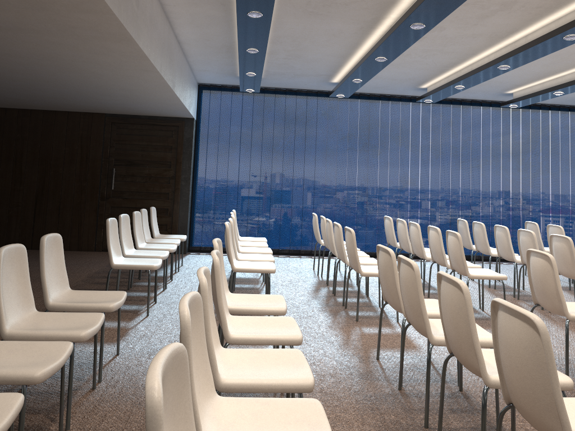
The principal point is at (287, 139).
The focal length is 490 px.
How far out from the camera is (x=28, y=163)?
8674 millimetres

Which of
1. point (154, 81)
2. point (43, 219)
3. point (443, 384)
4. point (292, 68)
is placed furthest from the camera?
point (43, 219)

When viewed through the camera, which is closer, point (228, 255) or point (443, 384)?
point (443, 384)

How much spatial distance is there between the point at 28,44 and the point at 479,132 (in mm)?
8135

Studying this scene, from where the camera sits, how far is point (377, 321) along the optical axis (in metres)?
4.90

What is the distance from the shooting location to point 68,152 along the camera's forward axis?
28.7 feet

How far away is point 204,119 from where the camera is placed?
9258 mm

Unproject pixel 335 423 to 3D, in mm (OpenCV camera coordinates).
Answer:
(267, 1580, 2733)

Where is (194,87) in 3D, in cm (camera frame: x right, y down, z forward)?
(-166, -93, 879)

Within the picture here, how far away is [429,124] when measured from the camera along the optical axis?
9.66m

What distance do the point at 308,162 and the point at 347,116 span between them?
1.18 m

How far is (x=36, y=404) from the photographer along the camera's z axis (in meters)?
2.81

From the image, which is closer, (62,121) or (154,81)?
(154,81)

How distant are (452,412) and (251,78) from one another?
5.55 m

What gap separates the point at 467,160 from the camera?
9.64 metres

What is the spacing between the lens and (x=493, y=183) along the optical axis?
9.63m

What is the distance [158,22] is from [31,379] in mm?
3745

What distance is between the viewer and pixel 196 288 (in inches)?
238

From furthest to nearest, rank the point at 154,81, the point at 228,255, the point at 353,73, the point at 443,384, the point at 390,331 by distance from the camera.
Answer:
the point at 353,73, the point at 154,81, the point at 228,255, the point at 390,331, the point at 443,384

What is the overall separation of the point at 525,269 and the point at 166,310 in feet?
19.8

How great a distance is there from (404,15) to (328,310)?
3.12 metres

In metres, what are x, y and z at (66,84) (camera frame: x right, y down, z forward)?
(-2.80, -0.70, 6.24)

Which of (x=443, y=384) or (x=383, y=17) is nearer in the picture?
(x=443, y=384)
